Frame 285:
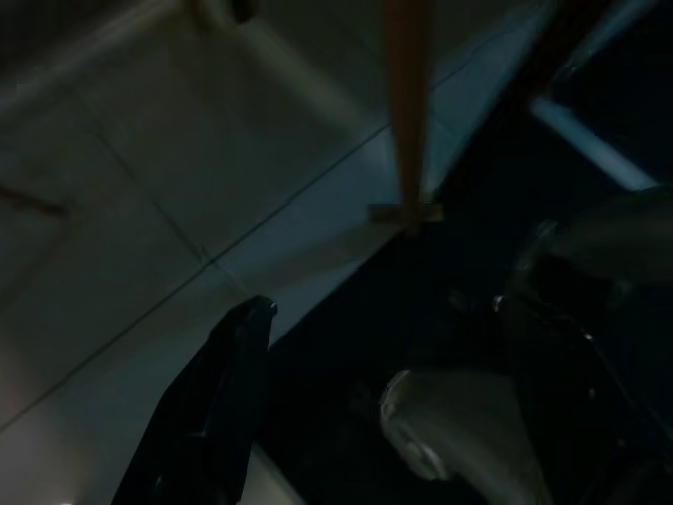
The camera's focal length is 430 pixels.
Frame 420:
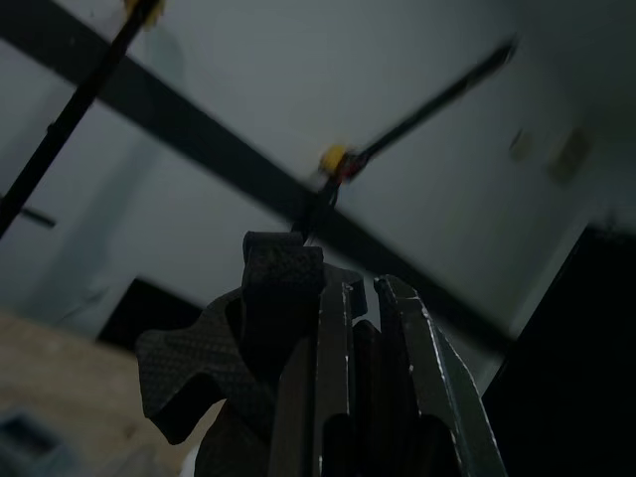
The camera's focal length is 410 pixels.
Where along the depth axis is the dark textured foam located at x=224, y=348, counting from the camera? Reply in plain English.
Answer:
10.6 cm.
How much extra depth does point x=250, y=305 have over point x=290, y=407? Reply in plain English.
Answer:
Point x=250, y=305 sits 3.3 cm further back.
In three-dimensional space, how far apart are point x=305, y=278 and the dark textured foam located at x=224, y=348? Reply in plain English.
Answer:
The distance is about 2.9 cm.
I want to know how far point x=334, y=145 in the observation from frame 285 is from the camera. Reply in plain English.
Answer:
It's about 91.4 cm away.
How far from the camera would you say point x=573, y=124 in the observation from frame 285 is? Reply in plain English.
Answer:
About 97.2 cm.
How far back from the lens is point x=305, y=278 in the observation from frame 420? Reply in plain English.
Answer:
It's about 10.1 cm away.
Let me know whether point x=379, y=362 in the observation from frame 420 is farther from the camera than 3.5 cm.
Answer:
yes
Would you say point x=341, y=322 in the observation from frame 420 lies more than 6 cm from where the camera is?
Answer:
yes
